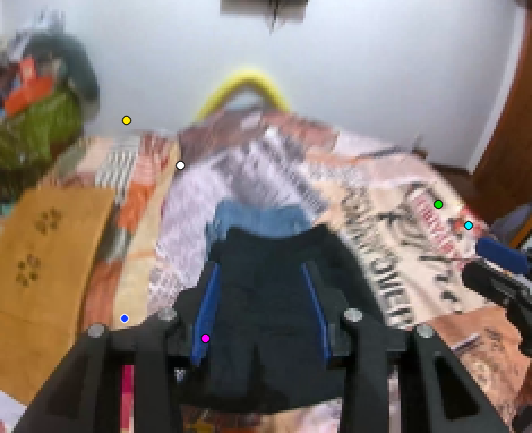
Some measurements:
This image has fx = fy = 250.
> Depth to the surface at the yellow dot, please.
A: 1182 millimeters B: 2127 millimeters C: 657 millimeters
A
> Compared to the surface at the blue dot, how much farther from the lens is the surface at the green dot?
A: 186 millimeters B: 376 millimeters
A
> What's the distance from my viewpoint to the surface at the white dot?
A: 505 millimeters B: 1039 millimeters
A
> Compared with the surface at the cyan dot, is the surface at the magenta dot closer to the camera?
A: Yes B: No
A
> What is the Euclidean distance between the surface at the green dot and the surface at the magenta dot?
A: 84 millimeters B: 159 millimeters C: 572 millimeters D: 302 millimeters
C
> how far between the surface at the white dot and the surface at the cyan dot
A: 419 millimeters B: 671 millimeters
B
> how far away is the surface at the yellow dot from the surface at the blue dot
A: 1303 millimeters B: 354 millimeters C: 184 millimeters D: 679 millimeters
A
